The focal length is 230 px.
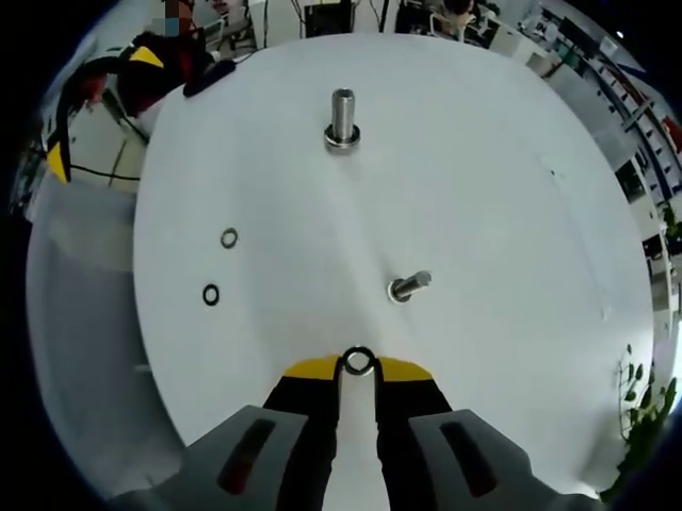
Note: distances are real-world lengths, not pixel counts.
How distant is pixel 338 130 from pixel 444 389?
0.800 feet

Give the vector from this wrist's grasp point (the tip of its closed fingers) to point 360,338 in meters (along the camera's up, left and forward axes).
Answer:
(0.003, -0.005, 0.039)

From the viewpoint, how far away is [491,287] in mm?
177

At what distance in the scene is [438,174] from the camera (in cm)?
20.6

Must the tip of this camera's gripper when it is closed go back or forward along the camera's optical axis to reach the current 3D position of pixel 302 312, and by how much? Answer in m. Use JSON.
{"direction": "forward", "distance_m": 0.043}

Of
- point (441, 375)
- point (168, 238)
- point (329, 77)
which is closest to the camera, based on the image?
point (441, 375)

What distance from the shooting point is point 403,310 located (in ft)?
0.56

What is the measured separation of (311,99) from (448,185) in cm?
19.8

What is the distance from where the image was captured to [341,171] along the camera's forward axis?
0.20 metres

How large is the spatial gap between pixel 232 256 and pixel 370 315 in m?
0.13

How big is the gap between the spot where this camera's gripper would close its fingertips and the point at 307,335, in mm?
52

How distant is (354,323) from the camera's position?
0.550 ft

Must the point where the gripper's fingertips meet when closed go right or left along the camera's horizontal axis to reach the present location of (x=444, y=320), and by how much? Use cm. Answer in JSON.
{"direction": "right", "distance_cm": 7.5}

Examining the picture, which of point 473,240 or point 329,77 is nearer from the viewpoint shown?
point 473,240

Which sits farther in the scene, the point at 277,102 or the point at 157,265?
the point at 277,102

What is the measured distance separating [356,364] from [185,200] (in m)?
0.23

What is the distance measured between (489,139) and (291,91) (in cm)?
27.6

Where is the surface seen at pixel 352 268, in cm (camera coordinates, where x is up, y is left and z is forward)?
(-0.7, -0.3, 17.8)

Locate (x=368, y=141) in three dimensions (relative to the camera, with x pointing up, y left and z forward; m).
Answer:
(0.125, -0.021, 0.213)

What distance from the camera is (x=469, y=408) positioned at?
0.488 feet

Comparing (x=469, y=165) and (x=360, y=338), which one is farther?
(x=469, y=165)

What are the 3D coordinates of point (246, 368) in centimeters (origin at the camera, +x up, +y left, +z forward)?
(-8.7, 8.2, 15.4)

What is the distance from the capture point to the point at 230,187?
195 millimetres

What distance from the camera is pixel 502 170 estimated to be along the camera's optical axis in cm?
21.5

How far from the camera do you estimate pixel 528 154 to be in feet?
0.75

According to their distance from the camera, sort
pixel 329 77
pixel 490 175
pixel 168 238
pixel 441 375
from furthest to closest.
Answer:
1. pixel 329 77
2. pixel 490 175
3. pixel 168 238
4. pixel 441 375

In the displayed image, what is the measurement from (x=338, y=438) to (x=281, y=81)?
1.416 feet
